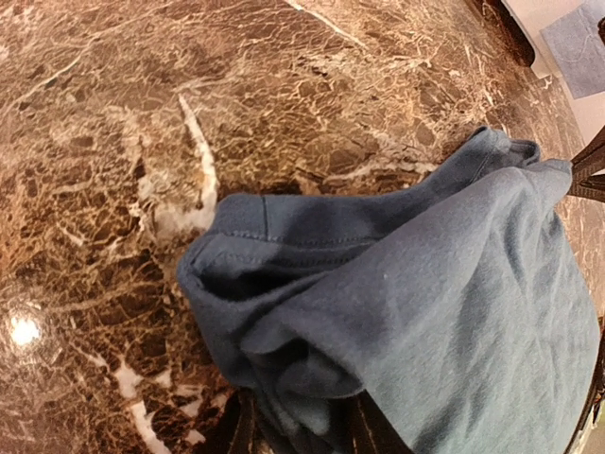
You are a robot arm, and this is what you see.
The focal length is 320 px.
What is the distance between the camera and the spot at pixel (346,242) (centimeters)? 10.7 centimeters or so.
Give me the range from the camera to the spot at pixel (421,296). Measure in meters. Approximately 0.081 meters.
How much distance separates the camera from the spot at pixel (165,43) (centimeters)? Roughly 10.6 centimeters.
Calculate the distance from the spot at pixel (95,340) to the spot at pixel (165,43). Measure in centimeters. The distance is about 10.9 centimeters.
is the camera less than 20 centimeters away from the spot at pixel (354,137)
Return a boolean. True
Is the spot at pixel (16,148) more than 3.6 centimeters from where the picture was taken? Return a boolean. True
